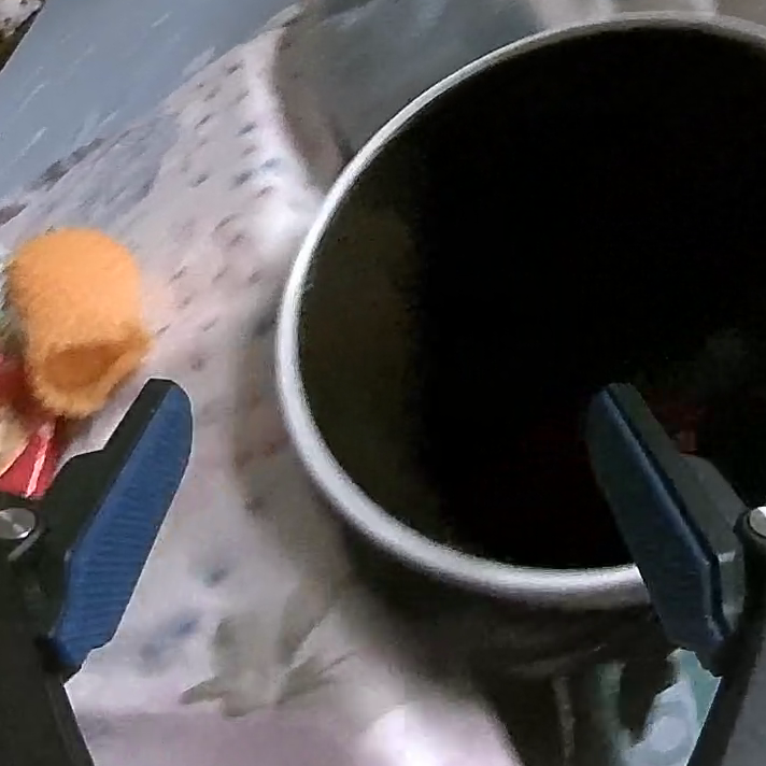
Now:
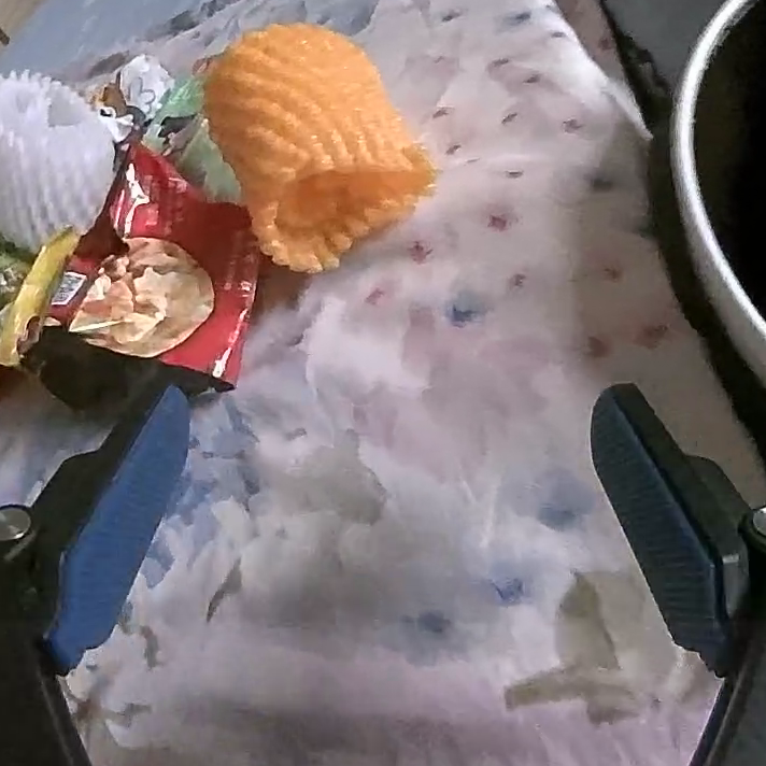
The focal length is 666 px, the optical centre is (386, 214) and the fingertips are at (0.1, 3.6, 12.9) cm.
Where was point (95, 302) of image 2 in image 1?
out of view
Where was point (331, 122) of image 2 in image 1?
[71, 309]
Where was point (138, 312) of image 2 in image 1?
out of view
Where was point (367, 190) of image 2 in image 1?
[111, 351]
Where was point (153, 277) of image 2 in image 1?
out of view
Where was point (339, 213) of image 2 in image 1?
[103, 366]
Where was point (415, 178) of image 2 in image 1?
[133, 342]
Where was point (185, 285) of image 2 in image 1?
[10, 430]
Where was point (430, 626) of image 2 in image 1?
[147, 653]
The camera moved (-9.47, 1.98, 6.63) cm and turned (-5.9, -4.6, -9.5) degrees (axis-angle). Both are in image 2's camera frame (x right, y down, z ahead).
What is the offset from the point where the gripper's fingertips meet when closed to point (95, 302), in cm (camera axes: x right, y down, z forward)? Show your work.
In image 1: out of view, so can't triangulate
Estimated depth ~ 18.5 cm
Right of the camera ~ -8.7 cm
Down from the camera ~ 2.7 cm
Offset = (right, down, depth) - fingertips = (-8.7, 2.7, 18.5) - (0.1, 3.6, 12.9) = (-8.8, -0.9, 5.6) cm
Between the fingers? no
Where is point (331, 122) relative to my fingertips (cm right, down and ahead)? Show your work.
In image 1: (71, 309)
Lens distortion: too large to triangulate
Estimated depth ~ 18.8 cm
Right of the camera = (x - centre x) * depth / focal length = (331 - 386) * 18.8 / 666 = -1.6 cm
Down from the camera = (y - centre y) * depth / focal length = (122 - 214) * 18.8 / 666 = -2.6 cm
Offset = (right, down, depth) - fingertips = (-1.6, -2.6, 18.8) - (0.1, 3.6, 12.9) = (-1.7, -6.2, 5.9) cm
Between the fingers? no
